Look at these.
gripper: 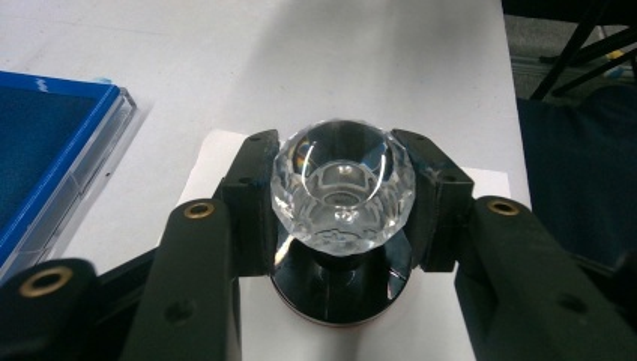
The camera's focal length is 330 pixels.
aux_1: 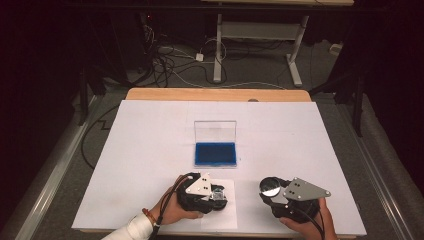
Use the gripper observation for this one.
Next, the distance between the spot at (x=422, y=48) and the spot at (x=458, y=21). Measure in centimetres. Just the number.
3.9
